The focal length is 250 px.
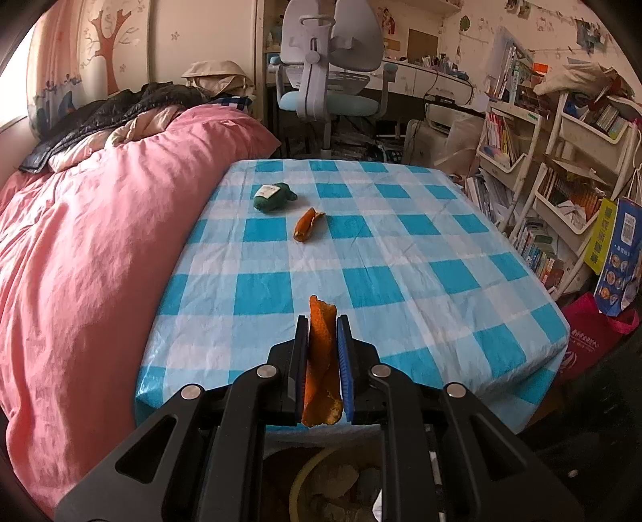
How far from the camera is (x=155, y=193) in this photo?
0.960 feet

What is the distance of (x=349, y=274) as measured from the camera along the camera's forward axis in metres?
0.263

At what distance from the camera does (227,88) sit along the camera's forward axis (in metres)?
0.880

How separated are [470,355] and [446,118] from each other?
1.258m

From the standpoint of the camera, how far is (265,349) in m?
0.189

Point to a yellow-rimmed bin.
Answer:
[317, 486]

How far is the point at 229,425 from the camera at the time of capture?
0.168 ft

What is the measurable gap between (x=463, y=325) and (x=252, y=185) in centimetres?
38.0

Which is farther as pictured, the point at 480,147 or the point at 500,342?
the point at 480,147

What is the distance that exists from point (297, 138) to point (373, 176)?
1232mm

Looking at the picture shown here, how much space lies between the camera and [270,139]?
32.13 inches

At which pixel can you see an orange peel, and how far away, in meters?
[321, 361], 0.103 meters

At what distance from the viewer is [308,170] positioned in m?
0.466

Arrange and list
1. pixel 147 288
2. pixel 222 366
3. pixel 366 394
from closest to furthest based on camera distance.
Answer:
pixel 366 394, pixel 222 366, pixel 147 288

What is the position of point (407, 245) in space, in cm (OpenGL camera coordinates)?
(11.5, 2.0, -30.7)

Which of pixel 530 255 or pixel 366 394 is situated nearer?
pixel 366 394

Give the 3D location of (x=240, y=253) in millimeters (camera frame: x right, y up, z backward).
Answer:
(-91, 9, -276)

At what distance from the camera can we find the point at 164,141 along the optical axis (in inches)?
18.54

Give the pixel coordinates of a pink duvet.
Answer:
(88,249)

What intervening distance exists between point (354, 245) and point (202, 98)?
891 millimetres

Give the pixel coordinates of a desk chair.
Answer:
[329,80]

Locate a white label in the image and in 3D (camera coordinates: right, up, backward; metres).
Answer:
(267,191), at (-0.074, 0.101, -0.344)

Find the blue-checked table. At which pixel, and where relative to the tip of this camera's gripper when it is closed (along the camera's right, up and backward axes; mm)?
(401, 249), offset (105, 50, -171)
